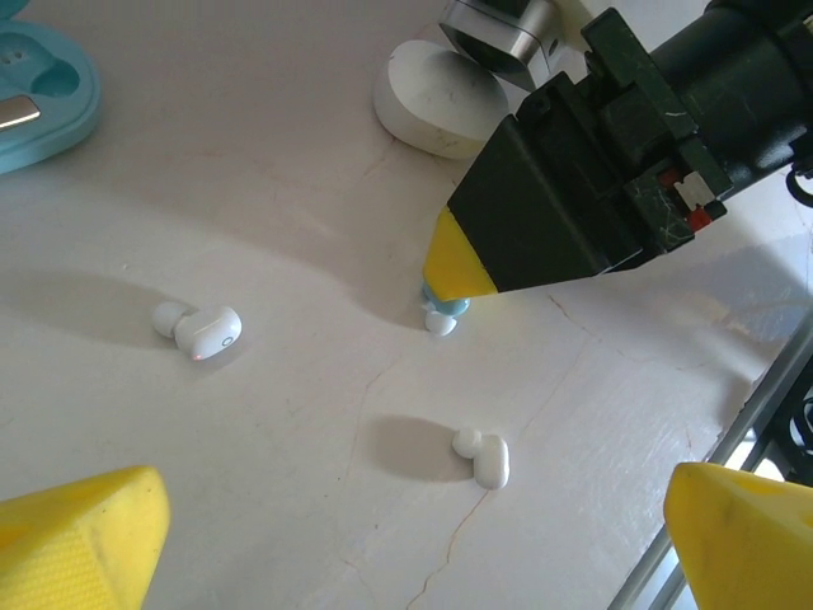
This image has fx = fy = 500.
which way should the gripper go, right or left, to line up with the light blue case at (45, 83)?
Left
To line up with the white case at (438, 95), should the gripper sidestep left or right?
Right
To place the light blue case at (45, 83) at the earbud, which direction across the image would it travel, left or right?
Right
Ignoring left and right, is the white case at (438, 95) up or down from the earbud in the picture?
Up
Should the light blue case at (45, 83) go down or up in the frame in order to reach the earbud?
Down
